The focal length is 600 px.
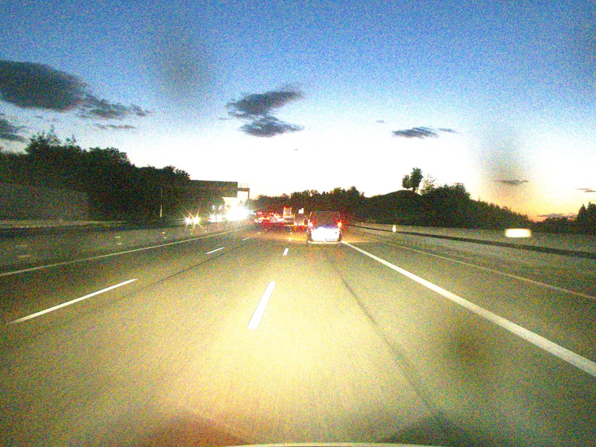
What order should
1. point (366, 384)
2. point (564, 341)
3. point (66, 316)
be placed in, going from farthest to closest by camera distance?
point (66, 316) > point (564, 341) > point (366, 384)

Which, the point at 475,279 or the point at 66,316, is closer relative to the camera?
the point at 66,316

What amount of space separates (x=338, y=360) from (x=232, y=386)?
159cm

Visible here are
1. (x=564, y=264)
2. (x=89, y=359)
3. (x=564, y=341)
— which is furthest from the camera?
(x=564, y=264)

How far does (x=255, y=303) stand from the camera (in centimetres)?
1118

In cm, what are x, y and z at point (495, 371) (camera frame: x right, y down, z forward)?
(207, 148, 629)

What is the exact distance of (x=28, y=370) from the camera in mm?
6225

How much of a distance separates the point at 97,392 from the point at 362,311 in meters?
5.67

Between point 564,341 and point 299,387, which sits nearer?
point 299,387

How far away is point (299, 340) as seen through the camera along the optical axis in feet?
25.6

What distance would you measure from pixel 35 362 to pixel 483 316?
6686mm

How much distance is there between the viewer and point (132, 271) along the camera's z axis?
17.8m

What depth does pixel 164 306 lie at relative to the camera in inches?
426

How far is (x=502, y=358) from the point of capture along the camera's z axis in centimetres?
684

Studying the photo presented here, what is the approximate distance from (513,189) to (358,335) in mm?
12696

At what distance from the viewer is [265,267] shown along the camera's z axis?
65.5 feet

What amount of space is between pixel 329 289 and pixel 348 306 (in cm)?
279

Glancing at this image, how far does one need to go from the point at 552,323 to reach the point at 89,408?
6938 mm

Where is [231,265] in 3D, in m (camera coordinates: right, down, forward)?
(-2.27, 1.36, 20.54)

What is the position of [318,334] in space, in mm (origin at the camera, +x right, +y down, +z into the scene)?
(287, 1459, 8293)

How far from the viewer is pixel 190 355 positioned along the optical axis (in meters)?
6.98

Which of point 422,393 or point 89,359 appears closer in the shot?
point 422,393

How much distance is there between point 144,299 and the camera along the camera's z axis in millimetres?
11790
